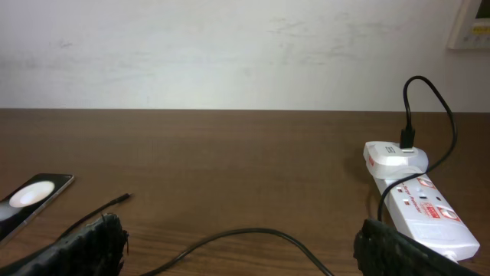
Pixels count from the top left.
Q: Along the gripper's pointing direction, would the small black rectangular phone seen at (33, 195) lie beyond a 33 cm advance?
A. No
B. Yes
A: A
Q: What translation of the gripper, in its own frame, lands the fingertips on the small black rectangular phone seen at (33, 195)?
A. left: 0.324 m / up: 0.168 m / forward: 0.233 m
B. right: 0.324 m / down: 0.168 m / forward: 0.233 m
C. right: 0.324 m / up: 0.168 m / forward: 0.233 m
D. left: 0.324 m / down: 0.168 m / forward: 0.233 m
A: D
